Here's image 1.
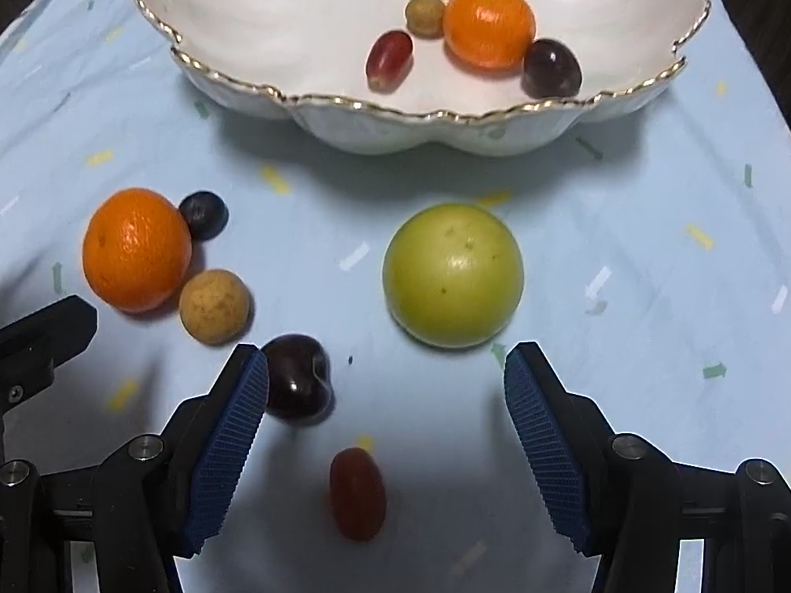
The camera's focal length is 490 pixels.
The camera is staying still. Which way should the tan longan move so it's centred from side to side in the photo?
right
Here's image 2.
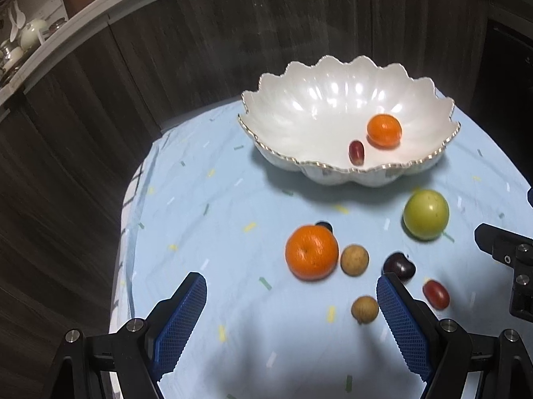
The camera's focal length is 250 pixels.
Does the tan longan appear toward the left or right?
right
